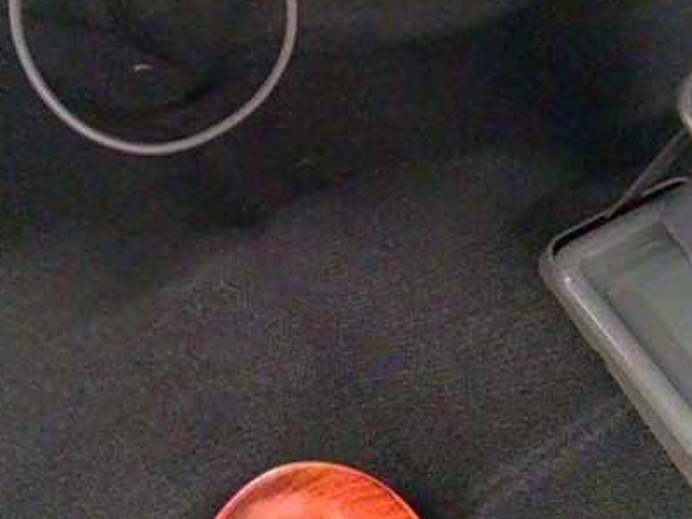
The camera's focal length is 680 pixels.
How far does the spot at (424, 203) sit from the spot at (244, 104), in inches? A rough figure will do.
Looks like 3 in.

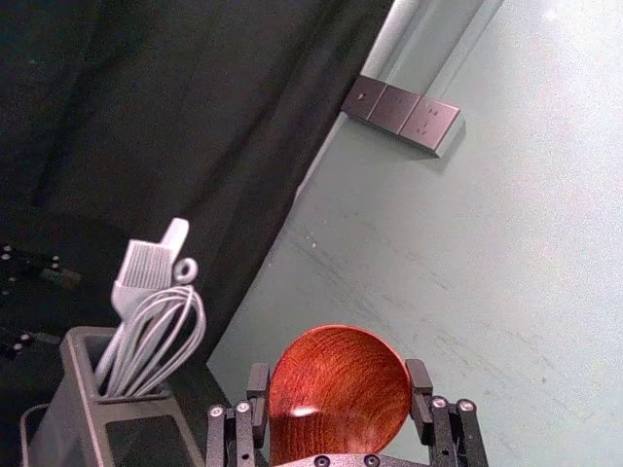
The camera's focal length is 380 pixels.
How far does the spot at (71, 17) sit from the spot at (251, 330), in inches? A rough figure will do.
Looks like 28 in.

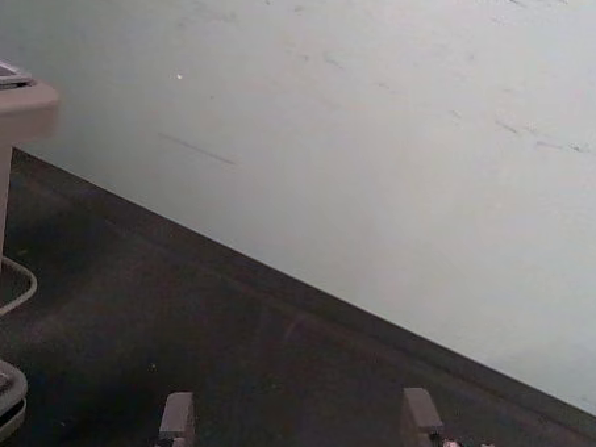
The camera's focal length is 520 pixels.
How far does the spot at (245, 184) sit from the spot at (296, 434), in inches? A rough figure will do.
Looks like 19 in.

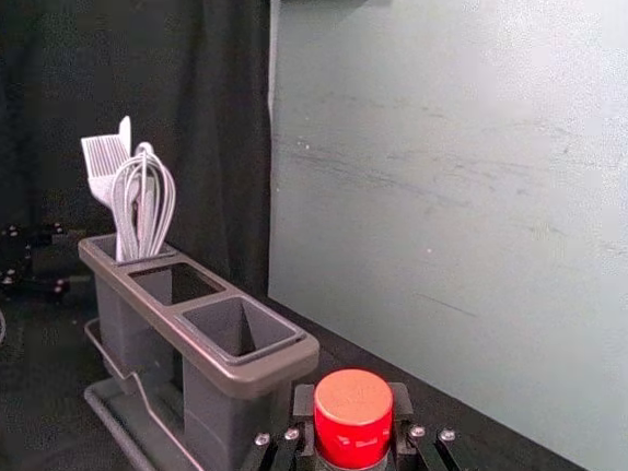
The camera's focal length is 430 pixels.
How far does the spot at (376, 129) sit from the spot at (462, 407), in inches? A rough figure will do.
Looks like 21 in.

